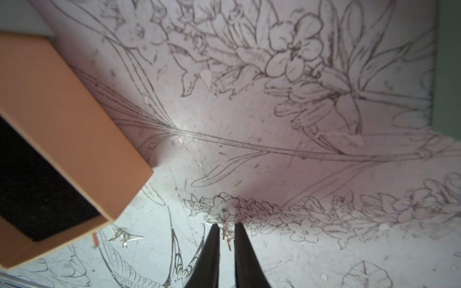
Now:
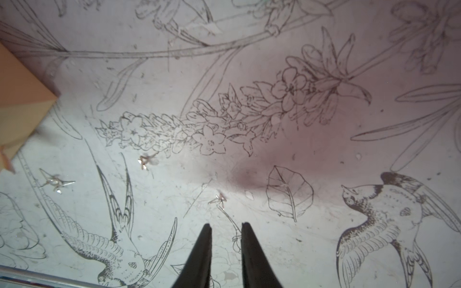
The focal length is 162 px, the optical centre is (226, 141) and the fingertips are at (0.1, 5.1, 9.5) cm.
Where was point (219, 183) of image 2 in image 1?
[297, 263]
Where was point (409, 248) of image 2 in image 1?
out of view
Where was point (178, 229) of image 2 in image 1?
out of view
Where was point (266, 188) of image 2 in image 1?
[344, 275]
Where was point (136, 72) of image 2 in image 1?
[251, 162]
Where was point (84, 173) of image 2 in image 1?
[155, 232]
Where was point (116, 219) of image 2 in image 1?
[175, 271]
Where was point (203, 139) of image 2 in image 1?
[298, 228]
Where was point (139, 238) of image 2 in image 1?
out of view
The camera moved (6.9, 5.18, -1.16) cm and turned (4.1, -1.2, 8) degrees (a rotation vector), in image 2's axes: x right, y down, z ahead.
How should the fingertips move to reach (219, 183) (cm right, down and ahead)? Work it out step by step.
Match in image 1: (297, 263)
Lens distortion: small
With the camera's turn undone = (297, 263) rotated by (-4.1, 1.2, -8) degrees = (324, 271)
Parallax in x = 324 - 219 = 105 px
Pixels from centre = 324 - 226 = 98 px
Depth = (focal length * move right - pixels from centre * move ahead) / parallax = (162 * 6.9 - 98 * (-1.16)) / 105 = (1117.8 - (-113.68)) / 105 = 1231.48 / 105 = 11.7 cm
Right of the camera: about -0.5 cm
Down from the camera: about 2.8 cm
Offset = (right, down, depth) - fingertips = (-0.5, 2.8, 11.7) - (0.1, 5.1, 9.5) = (-0.6, -2.3, 2.2) cm
Is that point where the fingertips would close? no
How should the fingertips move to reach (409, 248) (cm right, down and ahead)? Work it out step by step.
Match in image 1: out of view, so can't triangulate
Depth: about 13.0 cm
Right of the camera: about 14.7 cm
Down from the camera: about 8.0 cm
Offset = (right, down, depth) - fingertips = (14.7, 8.0, 13.0) - (0.1, 5.1, 9.5) = (14.6, 2.9, 3.5) cm
Is that point where the fingertips would close? no
